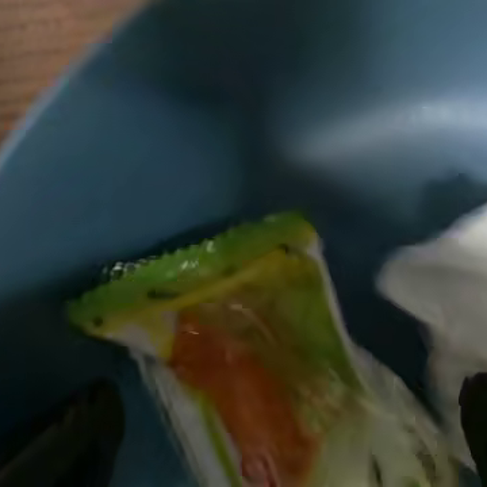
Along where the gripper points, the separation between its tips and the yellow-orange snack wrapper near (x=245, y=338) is 0.5 centimetres.
